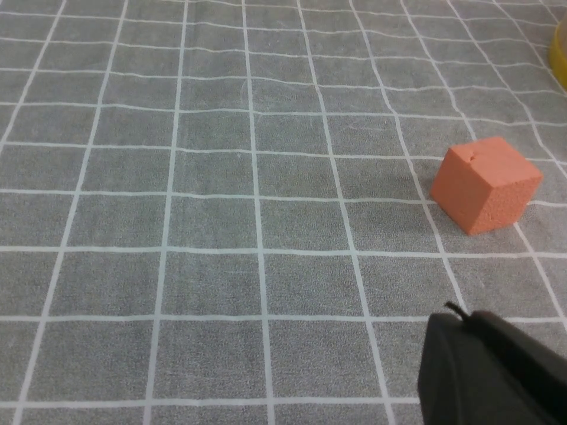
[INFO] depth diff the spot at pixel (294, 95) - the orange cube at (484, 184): 9.9 cm
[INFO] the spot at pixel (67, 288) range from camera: 23.9 cm
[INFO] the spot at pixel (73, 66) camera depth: 36.8 cm
